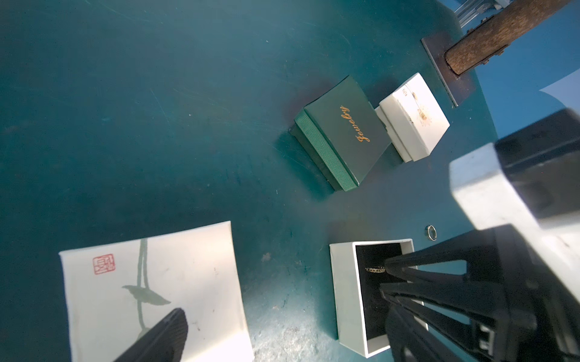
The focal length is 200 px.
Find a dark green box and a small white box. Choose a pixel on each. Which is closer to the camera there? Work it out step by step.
Dark green box: at (339, 131), depth ≈ 18.8 cm
Small white box: at (409, 112), depth ≈ 24.9 cm
Comparison: 18.8 < 24.9
Closer: dark green box
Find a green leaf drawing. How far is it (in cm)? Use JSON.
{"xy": [143, 294], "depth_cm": 11.1}
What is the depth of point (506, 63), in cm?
46.1
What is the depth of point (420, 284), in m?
0.160
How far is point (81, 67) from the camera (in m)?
0.138
